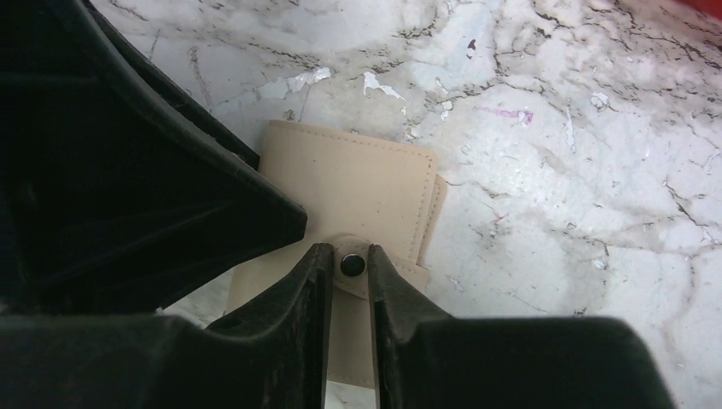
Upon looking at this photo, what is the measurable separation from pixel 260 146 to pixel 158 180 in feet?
0.241

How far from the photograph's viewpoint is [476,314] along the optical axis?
6.79 inches

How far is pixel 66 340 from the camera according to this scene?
0.032 metres

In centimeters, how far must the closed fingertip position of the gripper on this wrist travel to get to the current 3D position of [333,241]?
0.9

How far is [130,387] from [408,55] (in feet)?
0.513

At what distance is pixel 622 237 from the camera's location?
16.8 centimetres

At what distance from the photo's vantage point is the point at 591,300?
0.564 ft

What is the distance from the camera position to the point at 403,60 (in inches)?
6.25

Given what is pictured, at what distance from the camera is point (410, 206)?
15.3 centimetres

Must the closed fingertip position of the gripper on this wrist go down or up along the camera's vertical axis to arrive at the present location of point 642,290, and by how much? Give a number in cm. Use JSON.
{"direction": "down", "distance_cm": 2.1}

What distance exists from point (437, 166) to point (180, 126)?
0.329ft

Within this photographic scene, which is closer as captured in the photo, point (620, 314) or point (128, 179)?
point (128, 179)

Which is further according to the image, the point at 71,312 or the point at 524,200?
the point at 524,200

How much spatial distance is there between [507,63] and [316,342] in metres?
0.138

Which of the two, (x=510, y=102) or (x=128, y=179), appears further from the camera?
(x=510, y=102)

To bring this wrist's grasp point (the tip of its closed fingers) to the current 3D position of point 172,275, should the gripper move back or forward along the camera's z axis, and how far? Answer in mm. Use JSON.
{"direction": "back", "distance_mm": 41}

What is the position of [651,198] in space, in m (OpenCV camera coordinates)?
(0.131, -0.004, 0.166)

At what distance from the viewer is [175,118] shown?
8.6cm

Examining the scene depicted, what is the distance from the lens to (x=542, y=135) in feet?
0.534

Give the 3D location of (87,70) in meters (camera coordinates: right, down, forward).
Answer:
(-0.049, -0.024, 0.065)

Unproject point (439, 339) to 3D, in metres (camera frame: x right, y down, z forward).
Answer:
(0.007, 0.011, 0.032)

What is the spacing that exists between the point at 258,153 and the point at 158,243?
0.235 feet

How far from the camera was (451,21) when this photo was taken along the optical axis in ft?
0.515

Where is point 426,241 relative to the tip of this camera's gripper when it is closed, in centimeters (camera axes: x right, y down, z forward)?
(3.4, -0.3, 1.9)

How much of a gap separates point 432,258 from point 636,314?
10.2 cm
